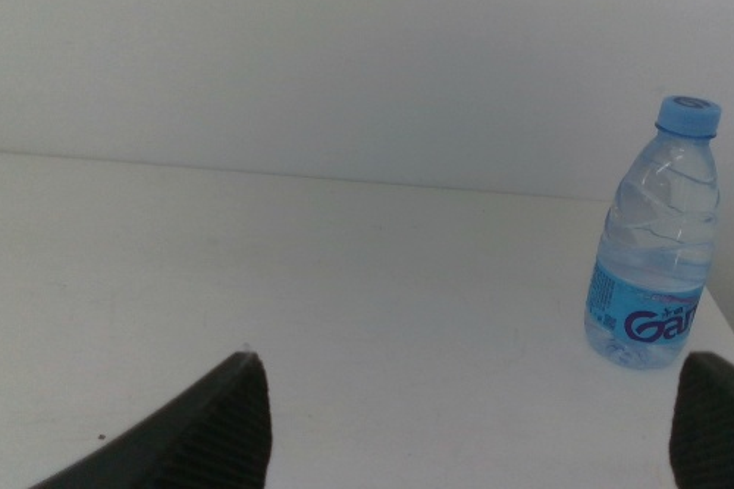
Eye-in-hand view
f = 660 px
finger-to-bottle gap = 279 millimetres
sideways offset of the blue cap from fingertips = 123 millimetres to the right
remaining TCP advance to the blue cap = 240 millimetres
